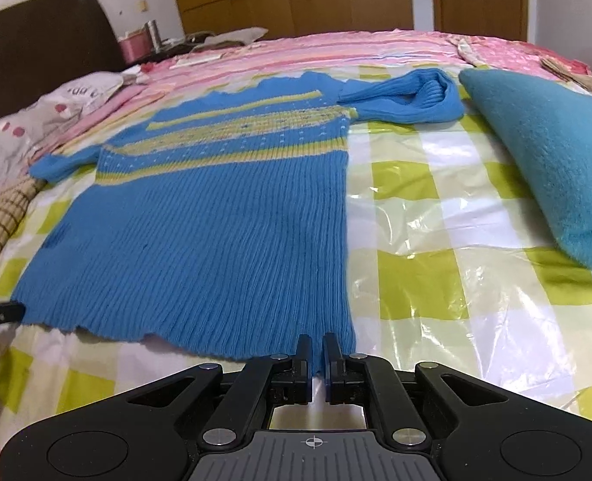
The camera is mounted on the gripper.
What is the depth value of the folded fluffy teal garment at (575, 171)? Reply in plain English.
Depth: 0.148 m.

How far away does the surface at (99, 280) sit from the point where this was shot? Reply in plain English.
It's 0.233 m away.

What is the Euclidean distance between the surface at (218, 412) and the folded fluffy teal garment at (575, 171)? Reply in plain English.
The distance is about 0.231 m.

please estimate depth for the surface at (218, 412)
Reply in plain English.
It's about 0.062 m away.

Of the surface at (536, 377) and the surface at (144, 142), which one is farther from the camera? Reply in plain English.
the surface at (144, 142)

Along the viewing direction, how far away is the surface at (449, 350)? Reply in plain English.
About 0.151 m.

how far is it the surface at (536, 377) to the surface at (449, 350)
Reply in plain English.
Just about 0.054 m.

